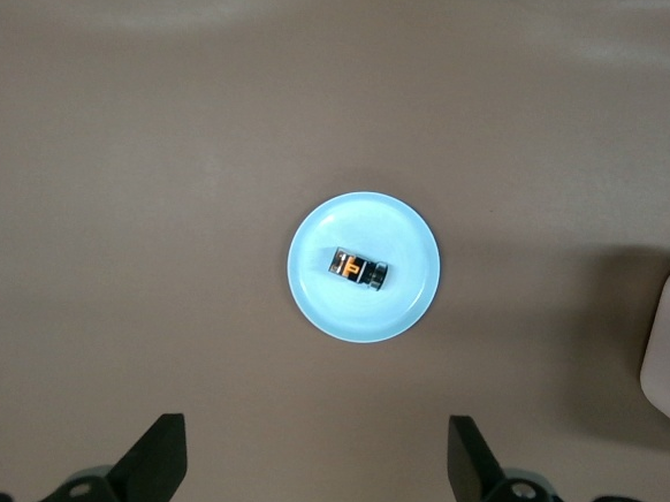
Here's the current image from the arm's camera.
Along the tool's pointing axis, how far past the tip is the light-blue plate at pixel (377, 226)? 394 millimetres
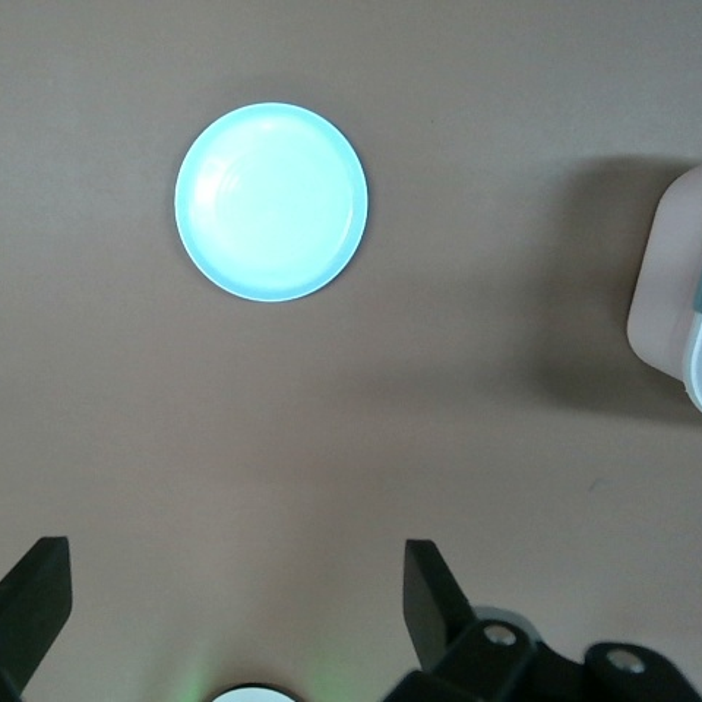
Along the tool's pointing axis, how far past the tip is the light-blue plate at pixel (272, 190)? 404 millimetres
